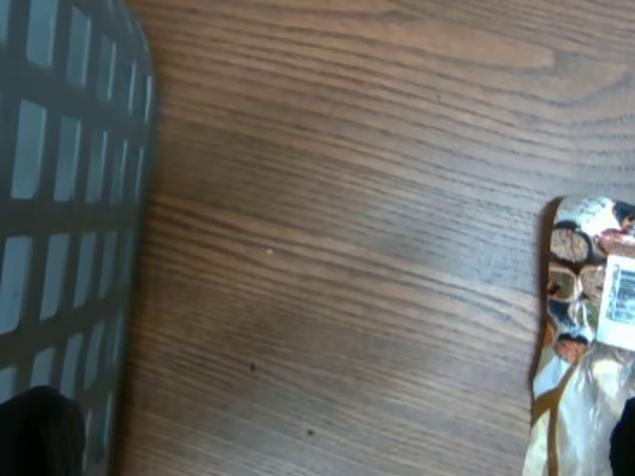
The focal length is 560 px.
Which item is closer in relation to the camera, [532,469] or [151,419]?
[532,469]

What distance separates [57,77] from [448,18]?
0.194 m

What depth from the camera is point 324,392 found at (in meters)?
0.295

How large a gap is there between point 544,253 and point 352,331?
10.6cm

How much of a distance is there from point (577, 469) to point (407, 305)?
0.111 metres

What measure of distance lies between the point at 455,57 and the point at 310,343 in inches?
6.54

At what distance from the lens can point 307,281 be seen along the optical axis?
29.5 centimetres

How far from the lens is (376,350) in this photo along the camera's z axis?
0.957 ft

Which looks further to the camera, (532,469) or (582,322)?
(532,469)

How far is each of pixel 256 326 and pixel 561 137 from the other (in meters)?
0.185

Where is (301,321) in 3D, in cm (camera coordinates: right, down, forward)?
(-0.8, 4.3, 29.6)

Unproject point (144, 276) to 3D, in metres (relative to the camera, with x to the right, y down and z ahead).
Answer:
(-0.092, 0.020, 0.304)

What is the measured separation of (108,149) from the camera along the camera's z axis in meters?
0.233

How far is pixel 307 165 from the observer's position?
0.964ft

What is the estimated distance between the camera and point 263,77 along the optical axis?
11.64 inches

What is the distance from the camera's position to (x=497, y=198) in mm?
284

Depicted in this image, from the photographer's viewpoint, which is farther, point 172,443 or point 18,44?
point 172,443

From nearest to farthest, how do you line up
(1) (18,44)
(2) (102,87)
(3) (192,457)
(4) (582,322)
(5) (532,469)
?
1. (1) (18,44)
2. (2) (102,87)
3. (4) (582,322)
4. (5) (532,469)
5. (3) (192,457)

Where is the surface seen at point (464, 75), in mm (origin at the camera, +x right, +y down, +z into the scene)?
(76, -84, 285)

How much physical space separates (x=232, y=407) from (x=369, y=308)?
0.089 metres

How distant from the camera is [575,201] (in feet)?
0.901

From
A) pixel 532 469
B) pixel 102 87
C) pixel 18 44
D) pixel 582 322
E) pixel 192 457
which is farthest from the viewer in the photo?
pixel 192 457

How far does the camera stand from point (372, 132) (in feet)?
0.952
